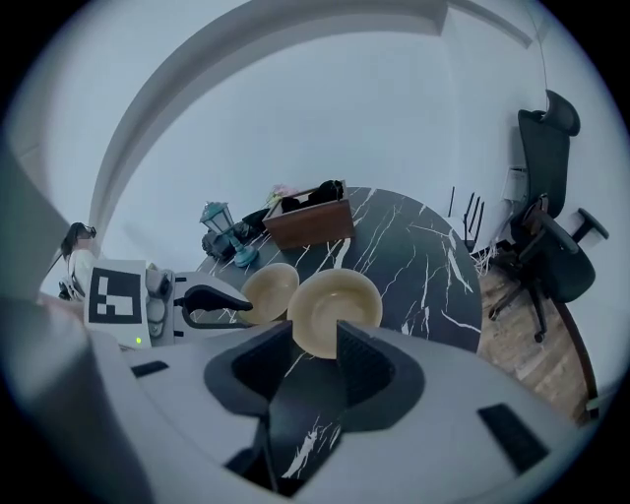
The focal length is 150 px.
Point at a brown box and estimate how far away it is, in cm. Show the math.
Pixel: (305, 218)
Opposite edges: (264, 224), (350, 208)
Apparent size = √((350 − 264)² + (224 − 208)²) = 87 px
Real size ≈ 19.3 cm
Depth = focal length × real size / apparent size = 150 × 19.3 / 87 = 33.3 cm
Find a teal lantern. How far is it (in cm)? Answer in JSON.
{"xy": [219, 222], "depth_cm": 31.2}
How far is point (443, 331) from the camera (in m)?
0.14
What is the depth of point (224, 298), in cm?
17.3
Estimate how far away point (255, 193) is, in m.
0.64
